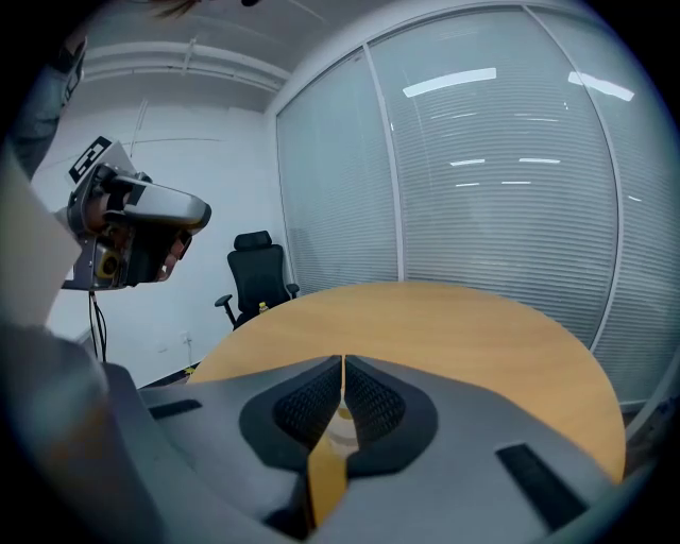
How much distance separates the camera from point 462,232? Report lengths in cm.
59.9 cm
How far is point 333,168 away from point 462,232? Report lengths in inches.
33.9 in
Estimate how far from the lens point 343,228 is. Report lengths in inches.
40.4 in
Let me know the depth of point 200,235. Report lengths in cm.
110.6 cm
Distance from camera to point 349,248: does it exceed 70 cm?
yep
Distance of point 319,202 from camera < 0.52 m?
nope
